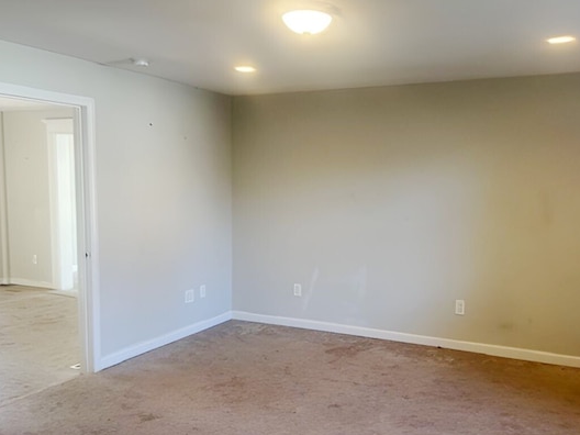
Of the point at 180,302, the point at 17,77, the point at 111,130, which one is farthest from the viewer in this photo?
the point at 180,302

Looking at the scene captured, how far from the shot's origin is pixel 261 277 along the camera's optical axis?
5390 millimetres

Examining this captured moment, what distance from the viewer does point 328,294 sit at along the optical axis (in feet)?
16.6

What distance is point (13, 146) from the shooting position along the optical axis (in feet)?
24.1

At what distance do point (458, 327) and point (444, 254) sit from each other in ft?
2.19

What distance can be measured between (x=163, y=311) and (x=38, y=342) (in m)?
1.21

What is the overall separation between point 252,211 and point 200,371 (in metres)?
1.92

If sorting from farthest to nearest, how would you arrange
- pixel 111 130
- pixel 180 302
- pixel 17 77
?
pixel 180 302 > pixel 111 130 > pixel 17 77

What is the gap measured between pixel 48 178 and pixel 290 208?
3.88 meters

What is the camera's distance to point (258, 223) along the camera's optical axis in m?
5.37

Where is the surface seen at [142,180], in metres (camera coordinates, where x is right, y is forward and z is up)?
(-1.25, 4.38, 0.31)

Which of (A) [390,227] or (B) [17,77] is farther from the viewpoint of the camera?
(A) [390,227]

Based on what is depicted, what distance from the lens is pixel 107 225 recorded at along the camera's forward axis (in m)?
4.07

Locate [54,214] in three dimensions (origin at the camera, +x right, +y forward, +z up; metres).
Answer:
(-3.24, 7.14, 0.04)

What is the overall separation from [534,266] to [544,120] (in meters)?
1.20

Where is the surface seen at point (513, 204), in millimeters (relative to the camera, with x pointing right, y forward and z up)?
(1875, 4180, 106)

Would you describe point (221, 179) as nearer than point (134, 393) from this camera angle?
No

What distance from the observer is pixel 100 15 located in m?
2.75

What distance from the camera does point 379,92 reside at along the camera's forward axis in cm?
469

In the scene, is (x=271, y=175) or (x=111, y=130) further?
(x=271, y=175)

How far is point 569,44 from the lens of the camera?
3113 millimetres

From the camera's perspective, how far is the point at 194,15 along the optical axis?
2.70 meters

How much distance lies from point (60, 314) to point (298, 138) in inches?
130
